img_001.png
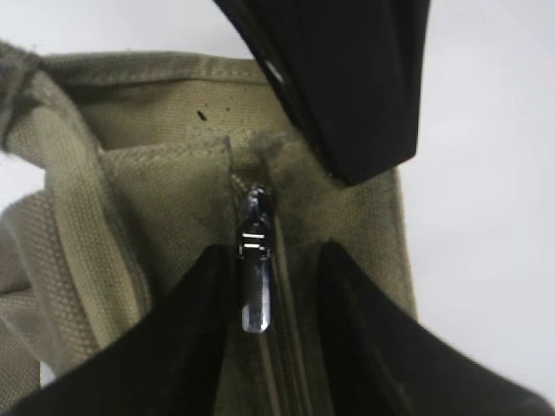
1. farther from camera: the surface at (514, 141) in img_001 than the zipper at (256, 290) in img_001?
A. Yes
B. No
A
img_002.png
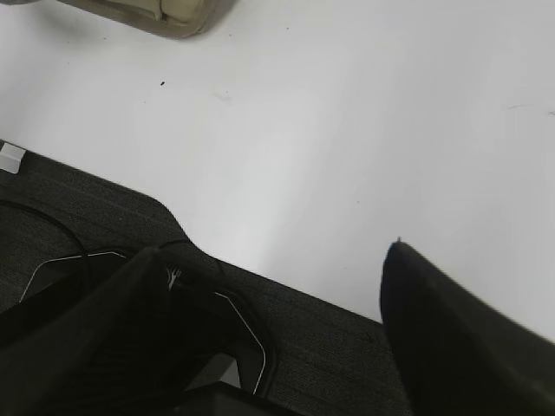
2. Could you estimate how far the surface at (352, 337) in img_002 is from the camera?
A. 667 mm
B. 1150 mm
B
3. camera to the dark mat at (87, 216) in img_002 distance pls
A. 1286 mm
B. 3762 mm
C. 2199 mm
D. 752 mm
A
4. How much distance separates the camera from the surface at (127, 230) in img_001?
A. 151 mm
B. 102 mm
B
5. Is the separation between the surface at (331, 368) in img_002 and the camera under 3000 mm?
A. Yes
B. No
A
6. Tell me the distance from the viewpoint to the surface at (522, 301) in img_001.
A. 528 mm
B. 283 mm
B
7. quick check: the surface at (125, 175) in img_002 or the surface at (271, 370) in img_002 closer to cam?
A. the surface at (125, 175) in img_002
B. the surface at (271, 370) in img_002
A
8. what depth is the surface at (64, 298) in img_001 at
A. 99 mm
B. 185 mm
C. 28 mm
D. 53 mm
A
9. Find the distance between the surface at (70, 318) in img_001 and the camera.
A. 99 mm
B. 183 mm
A
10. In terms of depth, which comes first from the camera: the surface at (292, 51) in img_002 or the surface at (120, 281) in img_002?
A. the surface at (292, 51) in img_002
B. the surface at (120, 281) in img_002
B
